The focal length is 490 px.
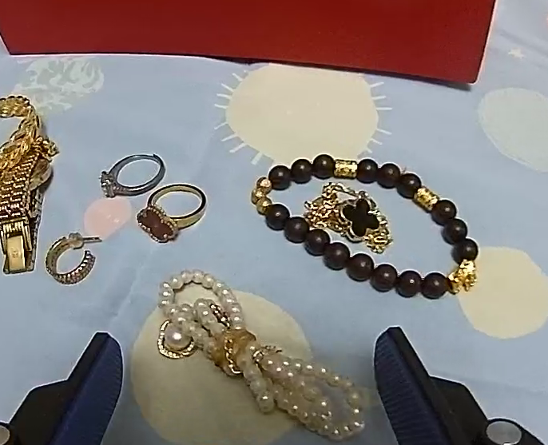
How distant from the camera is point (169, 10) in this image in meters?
0.193

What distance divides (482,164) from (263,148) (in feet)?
0.275

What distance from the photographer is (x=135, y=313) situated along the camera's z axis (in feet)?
0.481

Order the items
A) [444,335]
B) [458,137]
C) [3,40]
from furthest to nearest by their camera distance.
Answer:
[3,40], [458,137], [444,335]

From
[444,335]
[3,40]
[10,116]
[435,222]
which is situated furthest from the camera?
[3,40]

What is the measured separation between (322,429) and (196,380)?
1.49 inches

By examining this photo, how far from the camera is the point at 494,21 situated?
224 mm

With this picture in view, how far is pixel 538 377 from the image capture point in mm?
127

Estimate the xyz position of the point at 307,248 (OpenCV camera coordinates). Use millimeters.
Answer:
(11, 8, 155)

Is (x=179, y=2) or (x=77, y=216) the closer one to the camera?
(x=77, y=216)

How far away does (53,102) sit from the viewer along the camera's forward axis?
20.5 cm

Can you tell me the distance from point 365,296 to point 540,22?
192mm

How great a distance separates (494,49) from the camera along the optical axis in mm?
213

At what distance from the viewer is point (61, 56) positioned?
0.222 m

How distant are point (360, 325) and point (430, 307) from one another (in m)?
0.023

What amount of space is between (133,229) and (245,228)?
0.039 m

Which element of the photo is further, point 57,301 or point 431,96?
point 431,96

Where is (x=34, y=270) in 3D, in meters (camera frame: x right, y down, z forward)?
(-0.083, 0.017, 0.156)

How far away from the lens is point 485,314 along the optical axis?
0.462ft

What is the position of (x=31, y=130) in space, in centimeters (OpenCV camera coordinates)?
(-9.8, -3.7, 18.0)

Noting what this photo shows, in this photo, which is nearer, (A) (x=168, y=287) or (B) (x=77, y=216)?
(A) (x=168, y=287)

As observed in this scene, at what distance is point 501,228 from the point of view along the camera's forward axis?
0.518 feet

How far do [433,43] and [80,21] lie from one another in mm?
159
